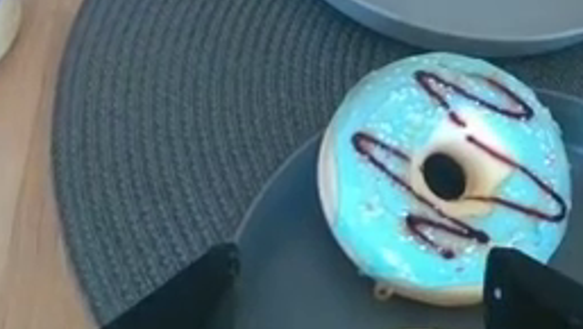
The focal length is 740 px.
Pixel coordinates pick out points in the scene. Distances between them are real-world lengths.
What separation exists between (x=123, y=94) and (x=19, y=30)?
2.20 inches

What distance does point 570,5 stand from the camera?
315 mm

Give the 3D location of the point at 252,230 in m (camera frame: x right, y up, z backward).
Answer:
(-0.012, -0.021, -0.234)

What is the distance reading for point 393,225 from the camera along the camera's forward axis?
0.219 metres

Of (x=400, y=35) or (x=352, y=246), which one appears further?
(x=400, y=35)

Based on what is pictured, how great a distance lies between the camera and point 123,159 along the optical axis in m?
0.268

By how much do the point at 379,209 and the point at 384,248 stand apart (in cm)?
1.2

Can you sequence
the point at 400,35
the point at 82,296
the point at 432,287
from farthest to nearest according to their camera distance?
the point at 400,35 > the point at 82,296 > the point at 432,287

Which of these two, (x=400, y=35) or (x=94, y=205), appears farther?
(x=400, y=35)

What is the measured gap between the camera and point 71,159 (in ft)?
0.875

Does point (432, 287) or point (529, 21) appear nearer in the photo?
point (432, 287)

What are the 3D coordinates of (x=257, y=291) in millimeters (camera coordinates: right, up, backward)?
(-11, -41, -236)

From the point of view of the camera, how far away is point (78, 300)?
0.786ft

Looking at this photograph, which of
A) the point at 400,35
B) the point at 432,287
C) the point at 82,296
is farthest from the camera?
the point at 400,35

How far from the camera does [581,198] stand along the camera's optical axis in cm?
26.4

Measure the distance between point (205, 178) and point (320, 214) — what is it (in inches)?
1.80

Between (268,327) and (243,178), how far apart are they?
0.058 m

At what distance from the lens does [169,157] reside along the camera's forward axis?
0.269 m

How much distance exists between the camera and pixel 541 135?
236 mm

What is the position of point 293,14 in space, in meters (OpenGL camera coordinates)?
(0.001, 0.063, -0.310)

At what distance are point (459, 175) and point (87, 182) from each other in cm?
13.0

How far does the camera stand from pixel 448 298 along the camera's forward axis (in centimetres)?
22.0

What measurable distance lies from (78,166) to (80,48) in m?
0.056
